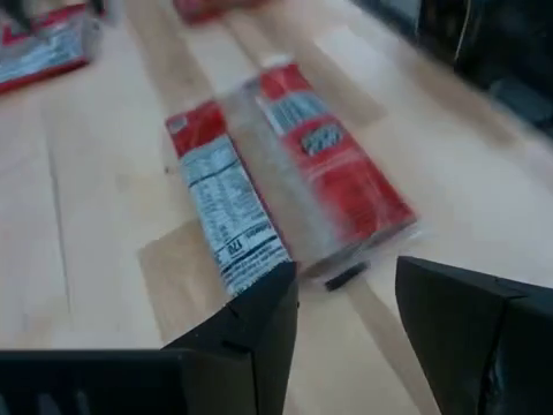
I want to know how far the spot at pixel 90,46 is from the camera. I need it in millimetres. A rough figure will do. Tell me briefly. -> Along the camera's viewing axis, the spot at pixel 90,46 is 369 millimetres out.
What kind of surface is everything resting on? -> A light wooden surface
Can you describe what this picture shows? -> Two black gripper fingers are near a red and clear plastic package with a white printed panel on a light wooden surface, with more red items partly visible at the top.
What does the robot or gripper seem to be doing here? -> Apparently reaching to pick up a package
